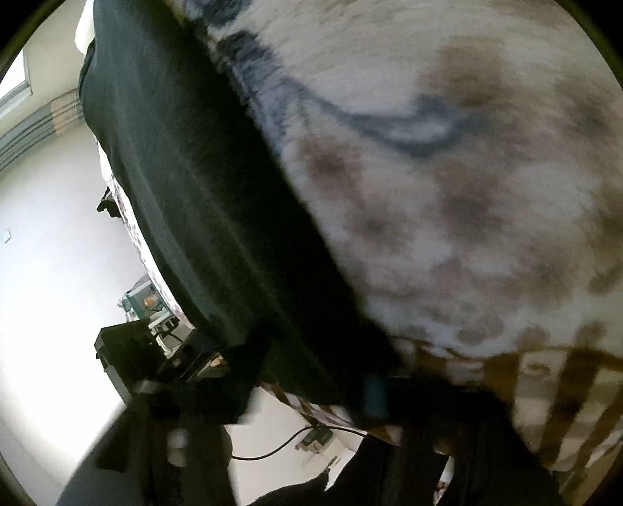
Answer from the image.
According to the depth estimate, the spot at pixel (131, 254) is 1.54m from the camera.
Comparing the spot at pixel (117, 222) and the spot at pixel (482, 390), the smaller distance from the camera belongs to the spot at pixel (482, 390).
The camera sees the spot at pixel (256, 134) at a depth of 0.09m.
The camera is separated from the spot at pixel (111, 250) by 1.42m.
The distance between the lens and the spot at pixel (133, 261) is 1.55m.
